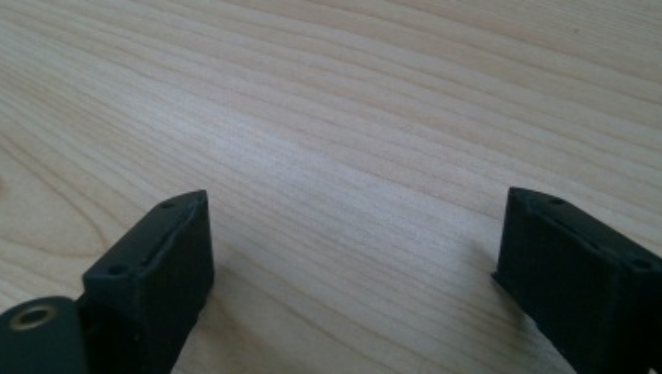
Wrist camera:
(1) How much farther into the scene does the point at (465, 51) lie than the point at (186, 358) (inches)?
Solution: It's 2.1 inches farther away.
(2) The point at (170, 49) is further than the point at (318, 216) by how much (inches)?
Solution: 1.2 inches farther.
(3) How far from the camera would you say the point at (67, 127) is (inches)?
Solution: It's 5.0 inches away.
(4) What's the depth of the point at (144, 300) in this frame (inches)?
Solution: 2.3 inches.
